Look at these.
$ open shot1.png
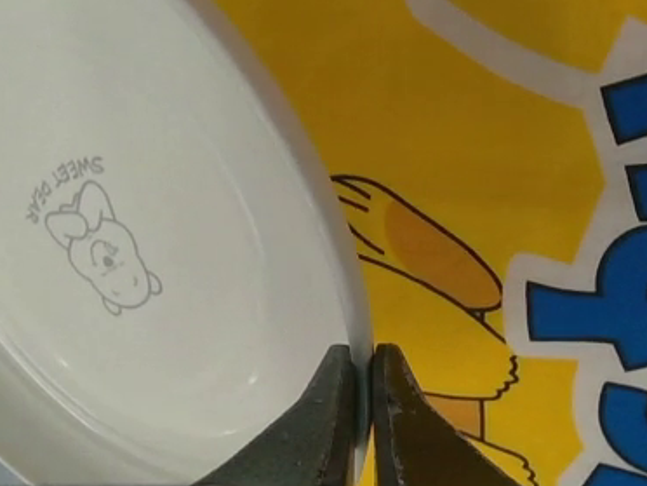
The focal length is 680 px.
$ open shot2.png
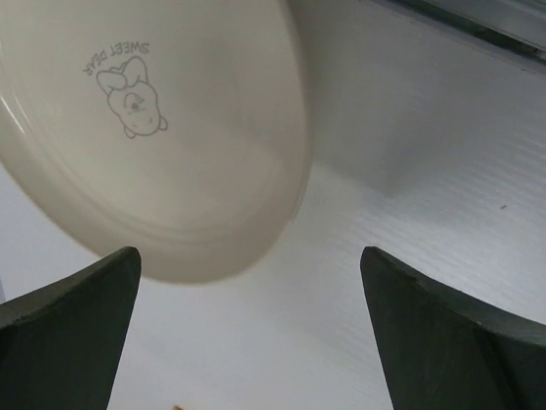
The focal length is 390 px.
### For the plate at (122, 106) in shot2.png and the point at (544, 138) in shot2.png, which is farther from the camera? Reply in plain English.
The plate at (122, 106) in shot2.png is further.

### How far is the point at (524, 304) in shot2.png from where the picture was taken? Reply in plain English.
Close to 16.0 cm.

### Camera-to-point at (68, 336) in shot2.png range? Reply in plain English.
9.0 cm.

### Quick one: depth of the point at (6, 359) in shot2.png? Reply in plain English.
6.7 cm or so.

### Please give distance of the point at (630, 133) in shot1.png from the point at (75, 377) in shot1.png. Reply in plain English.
Estimated: 18.3 cm.

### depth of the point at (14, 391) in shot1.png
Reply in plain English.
I'd estimate 22.6 cm.

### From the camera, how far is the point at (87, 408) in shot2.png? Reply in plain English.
Around 10.1 cm.

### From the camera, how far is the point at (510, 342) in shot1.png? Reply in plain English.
The camera is 23.3 cm from the point at (510, 342) in shot1.png.

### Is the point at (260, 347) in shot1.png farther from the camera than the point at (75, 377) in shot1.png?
No.

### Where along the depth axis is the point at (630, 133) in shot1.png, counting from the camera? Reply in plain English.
The camera is 19.1 cm from the point at (630, 133) in shot1.png.

